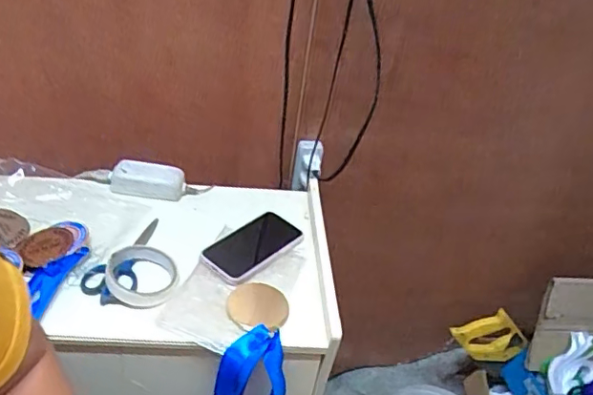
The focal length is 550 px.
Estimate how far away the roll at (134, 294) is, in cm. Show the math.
Endpoints: (104, 276), (178, 276)
Physical span ~ 9.0 cm
Span in pixels = 178 - 104 = 74 px
Depth = focal length * physical span / span in pixels = 550 * 9.0 / 74 = 66.9 cm
